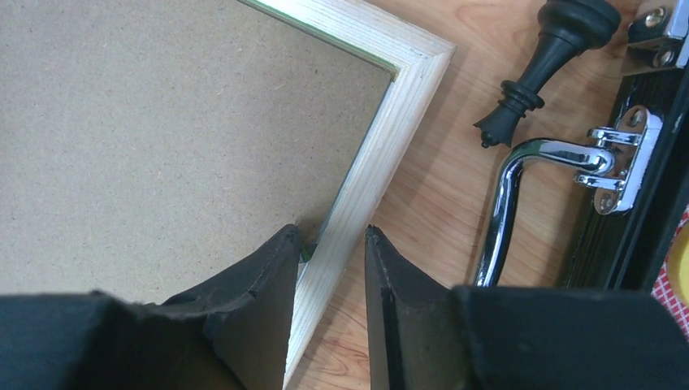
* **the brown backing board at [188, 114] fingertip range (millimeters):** 80
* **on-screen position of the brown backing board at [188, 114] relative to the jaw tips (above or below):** above
